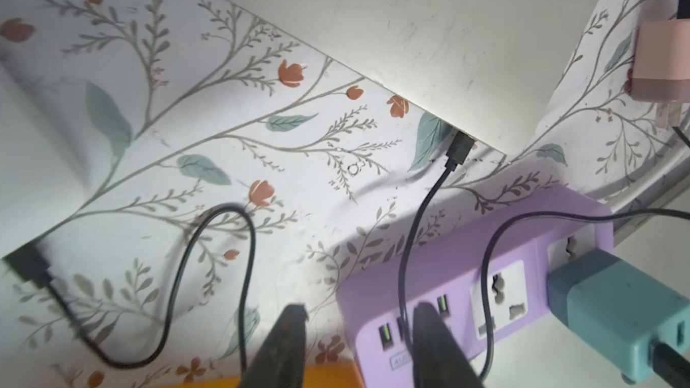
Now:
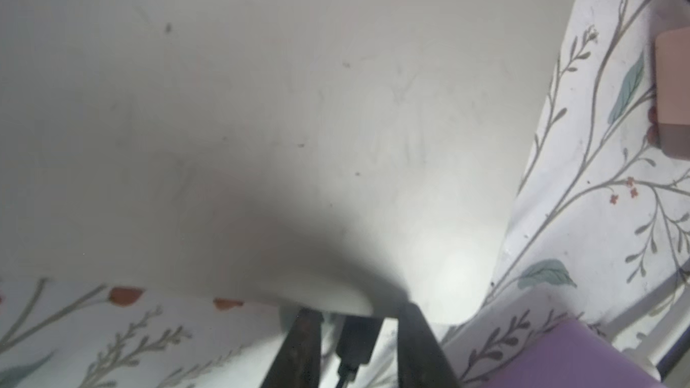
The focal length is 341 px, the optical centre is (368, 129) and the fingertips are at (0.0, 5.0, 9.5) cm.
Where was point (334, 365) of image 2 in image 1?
[443, 161]
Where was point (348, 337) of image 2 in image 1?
[457, 143]
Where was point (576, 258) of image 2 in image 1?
[570, 148]
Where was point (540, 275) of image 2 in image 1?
[549, 152]
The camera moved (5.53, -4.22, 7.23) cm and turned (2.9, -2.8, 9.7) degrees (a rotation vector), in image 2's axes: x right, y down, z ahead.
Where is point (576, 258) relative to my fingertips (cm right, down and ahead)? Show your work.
Same point in image 1: (570, 148)
Lens distortion: small
Without the rotation = (570, 148) rotated by (-2.9, 2.8, -9.7) degrees = (595, 129)
Parallax in y = 129 - 258 = -129 px
Pixels from centre = 129 - 129 = 0 px
Depth = (focal length * move down - pixels from centre * move ahead) / parallax = (341 * (-4.22) - 0 * 7.23) / (-129) = (-1439.02 - 0) / (-129) = -1439.02 / (-129) = 11.2 cm
Right of the camera ~ 6.9 cm
Down from the camera ~ 4.0 cm
From the fingertips = (right, down, depth) - fingertips = (6.9, 4.0, 11.2) - (0.0, 5.0, 9.5) = (6.9, -1.0, 1.7) cm
Is that point where the fingertips would close? no
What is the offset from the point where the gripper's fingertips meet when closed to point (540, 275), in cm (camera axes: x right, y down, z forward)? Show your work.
Same point in image 1: (549, 152)
Lens distortion: small
Without the rotation = (549, 152) rotated by (-2.9, 2.8, -9.7) degrees = (574, 137)
Parallax in y = 137 - 275 = -138 px
Pixels from centre = 137 - 129 = 8 px
Depth = (focal length * move down - pixels from centre * move ahead) / parallax = (341 * (-4.22) - 8 * 7.23) / (-138) = (-1439.02 - 57.84) / (-138) = -1496.86 / (-138) = 10.8 cm
Right of the camera ~ 5.4 cm
Down from the camera ~ 4.4 cm
From the fingertips = (right, down, depth) - fingertips = (5.4, 4.4, 10.8) - (0.0, 5.0, 9.5) = (5.4, -0.6, 1.3) cm
Is that point where the fingertips would close? no
